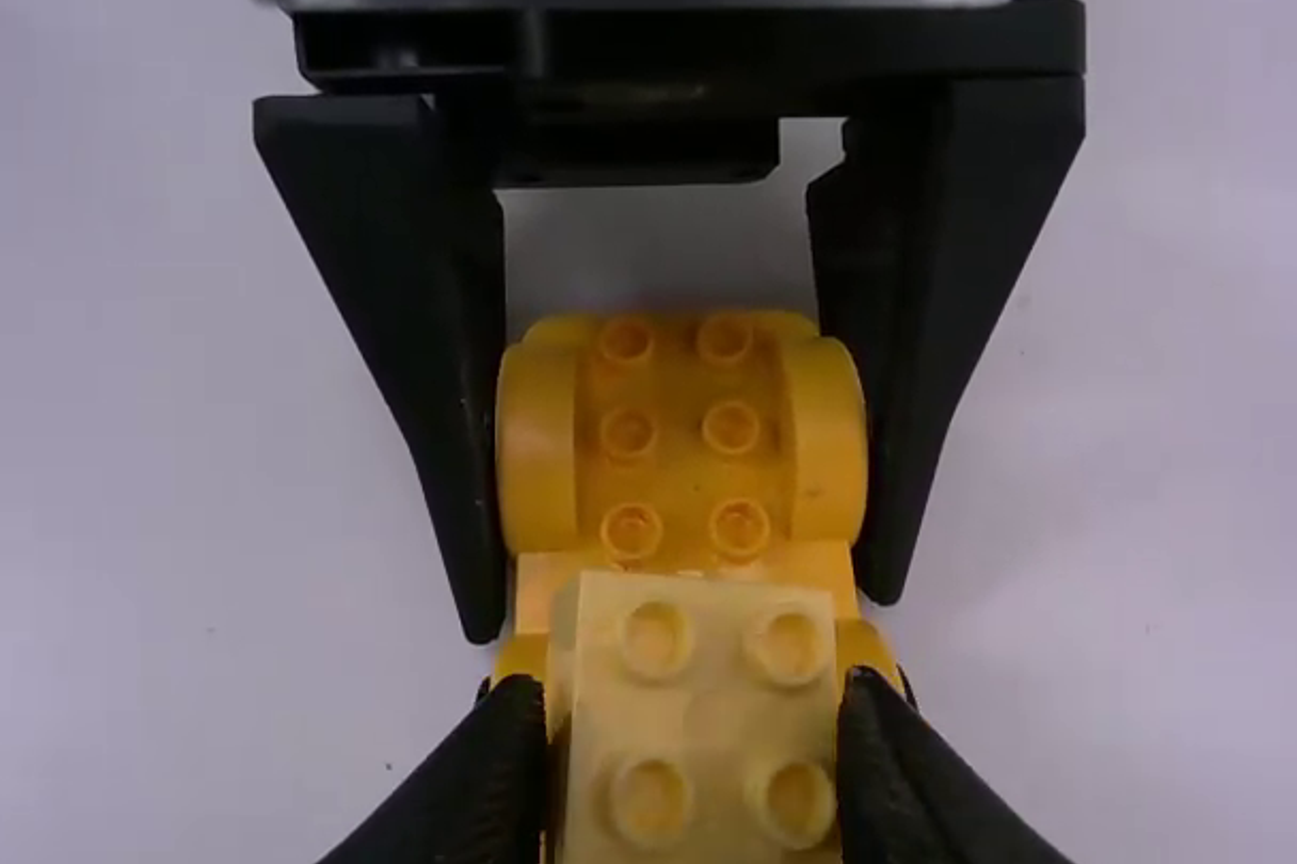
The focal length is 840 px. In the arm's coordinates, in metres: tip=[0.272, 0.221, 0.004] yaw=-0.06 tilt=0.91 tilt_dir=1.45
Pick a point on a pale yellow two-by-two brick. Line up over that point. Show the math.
Pale yellow two-by-two brick: pixel (713, 713)
Going straight down, the gripper lands at: (691, 719)
Gap right in the picture ≈ 0.002 m
Gap up in the picture ≈ 0.000 m
Picture right, in the arm's axes = (cos(yaw), sin(yaw)) = (cos(-0.06), sin(-0.06)) = (0.998, -0.060)
Picture up, in the arm's axes = (-sin(yaw), cos(yaw)) = (0.060, 0.998)
Move = gap right * picture right + gap up * picture up = 0.002 * (0.998, -0.060) + 0.000 * (0.060, 0.998) = (0.002, 0.000) m
New position = tip + move = (0.272, 0.221) + (0.002, 0.000) = (0.274, 0.221) m
Length of the move = sqrt(0.002^2 + 0.000^2) = 0.002 m
Lined up to begin with (within 0.02 m)? 0.002 < 0.02, so yes
